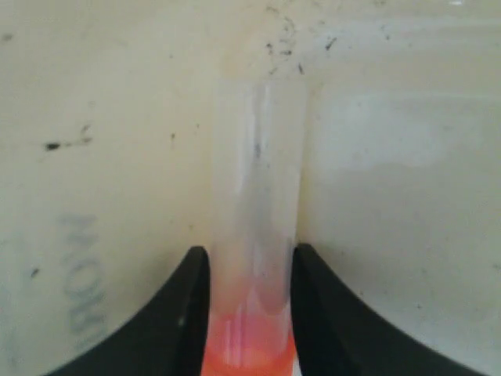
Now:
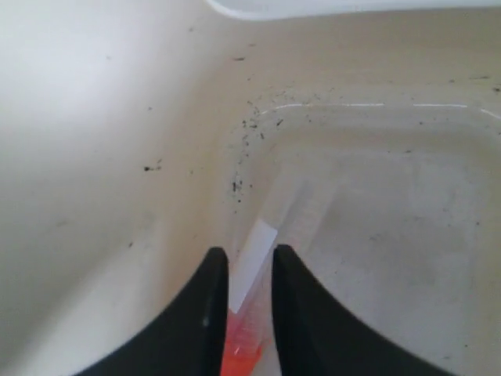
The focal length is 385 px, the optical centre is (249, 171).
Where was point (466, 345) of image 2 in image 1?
out of view
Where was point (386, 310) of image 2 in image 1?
[478, 355]
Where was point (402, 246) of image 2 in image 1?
out of view
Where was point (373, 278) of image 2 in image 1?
[459, 304]
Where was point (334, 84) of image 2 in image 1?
out of view
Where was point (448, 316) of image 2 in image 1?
out of view
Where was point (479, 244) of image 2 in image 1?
out of view
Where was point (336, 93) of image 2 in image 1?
out of view
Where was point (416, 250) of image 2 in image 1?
out of view
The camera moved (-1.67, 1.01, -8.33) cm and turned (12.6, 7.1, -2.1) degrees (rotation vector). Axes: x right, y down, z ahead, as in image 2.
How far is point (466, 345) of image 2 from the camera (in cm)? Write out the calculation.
Match in image 1: out of view, so can't triangulate
Estimated depth: about 17.3 cm
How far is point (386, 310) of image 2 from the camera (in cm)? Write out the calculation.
Match in image 1: (478, 355)
Lens distortion: small
With the camera's turn undone = (478, 355) rotated by (-12.6, -7.1, 2.1) degrees = (436, 464)
Disparity in y = 464 - 310 = 154 px
Pixels from centre = 464 - 171 = 293 px
Depth = (focal length * move down - pixels from centre * move ahead) / disparity = (385 * 1.01 - 293 * (-8.33)) / 154 = (388.85 - (-2440.69)) / 154 = 2829.54 / 154 = 18.4 cm
